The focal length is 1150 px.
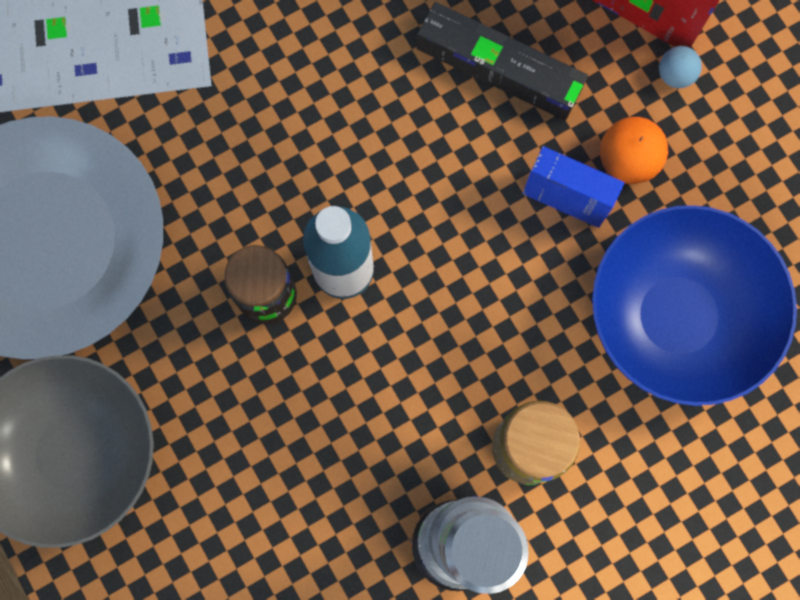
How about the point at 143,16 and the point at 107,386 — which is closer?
the point at 107,386

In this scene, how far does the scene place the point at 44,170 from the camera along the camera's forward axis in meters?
1.189

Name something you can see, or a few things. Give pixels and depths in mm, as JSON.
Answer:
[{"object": "jar", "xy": [536, 443], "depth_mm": 1021}, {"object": "bottle", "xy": [339, 252], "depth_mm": 1019}]

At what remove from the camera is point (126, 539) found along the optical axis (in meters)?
1.122

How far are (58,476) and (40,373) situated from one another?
103 mm

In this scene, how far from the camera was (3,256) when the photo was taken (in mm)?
1172

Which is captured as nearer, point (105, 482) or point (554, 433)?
point (554, 433)

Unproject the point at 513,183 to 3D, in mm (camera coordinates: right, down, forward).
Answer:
(117, -121, 1191)

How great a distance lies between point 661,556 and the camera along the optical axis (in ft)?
3.671

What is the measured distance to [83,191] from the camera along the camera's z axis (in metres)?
1.186

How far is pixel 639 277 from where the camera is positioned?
1.164 metres

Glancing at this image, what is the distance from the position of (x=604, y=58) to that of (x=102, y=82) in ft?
1.740

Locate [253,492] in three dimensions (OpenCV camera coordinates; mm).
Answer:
(-144, 189, 1131)

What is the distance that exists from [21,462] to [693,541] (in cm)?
66.2

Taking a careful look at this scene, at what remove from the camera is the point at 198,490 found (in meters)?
1.131

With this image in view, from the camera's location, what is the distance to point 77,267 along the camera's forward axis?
1170mm

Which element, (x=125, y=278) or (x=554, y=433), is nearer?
(x=554, y=433)

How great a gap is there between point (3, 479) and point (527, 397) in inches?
20.41
